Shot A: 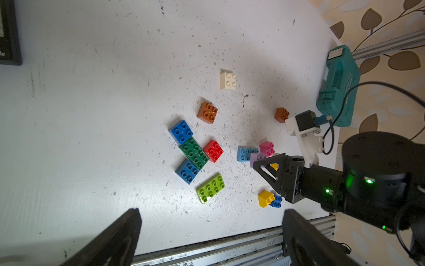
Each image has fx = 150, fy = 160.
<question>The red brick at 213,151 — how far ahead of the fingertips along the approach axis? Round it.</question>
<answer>20cm</answer>
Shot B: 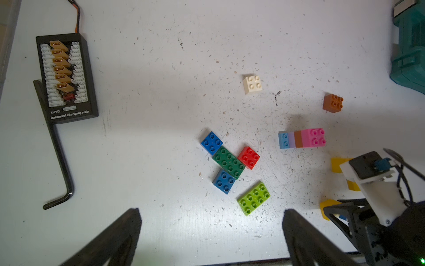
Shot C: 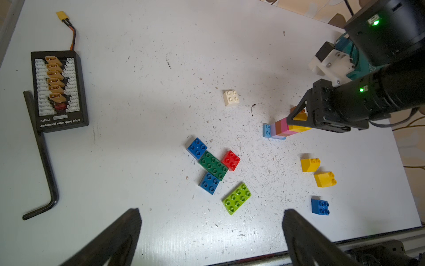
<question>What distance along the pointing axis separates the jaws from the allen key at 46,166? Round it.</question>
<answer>14cm</answer>
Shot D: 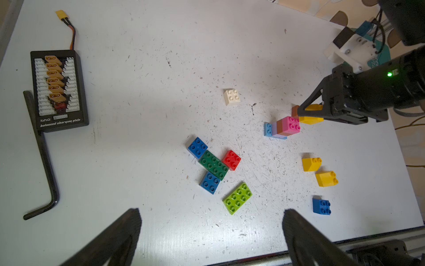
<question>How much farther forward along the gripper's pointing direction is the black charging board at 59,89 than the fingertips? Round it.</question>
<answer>21cm</answer>
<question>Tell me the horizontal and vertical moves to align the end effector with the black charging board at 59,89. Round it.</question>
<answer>27cm to the left / 3cm up</answer>
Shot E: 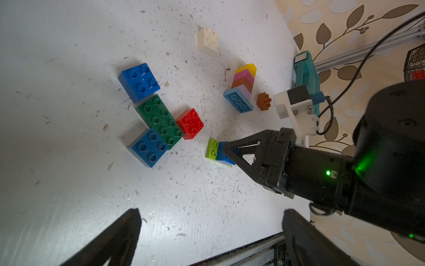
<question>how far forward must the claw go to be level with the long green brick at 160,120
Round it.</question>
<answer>11cm</answer>
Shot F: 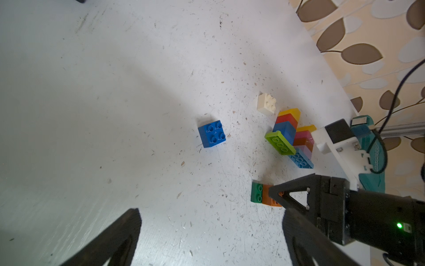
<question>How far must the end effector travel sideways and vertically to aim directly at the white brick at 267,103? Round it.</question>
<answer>11cm to the right / 1cm up</answer>
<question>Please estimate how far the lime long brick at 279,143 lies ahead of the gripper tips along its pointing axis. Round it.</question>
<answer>20cm</answer>
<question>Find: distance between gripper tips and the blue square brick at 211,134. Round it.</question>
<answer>13cm</answer>
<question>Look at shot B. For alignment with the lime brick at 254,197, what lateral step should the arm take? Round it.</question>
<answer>8cm to the right</answer>
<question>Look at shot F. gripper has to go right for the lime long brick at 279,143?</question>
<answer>yes</answer>
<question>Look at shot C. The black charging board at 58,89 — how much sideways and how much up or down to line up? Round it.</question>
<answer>27cm to the left / 3cm up</answer>
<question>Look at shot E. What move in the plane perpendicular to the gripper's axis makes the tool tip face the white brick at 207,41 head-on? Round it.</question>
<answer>1cm to the left / 10cm up</answer>
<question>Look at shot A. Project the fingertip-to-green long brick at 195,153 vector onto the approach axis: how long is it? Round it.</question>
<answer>18cm</answer>
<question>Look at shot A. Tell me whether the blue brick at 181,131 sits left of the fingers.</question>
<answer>yes</answer>
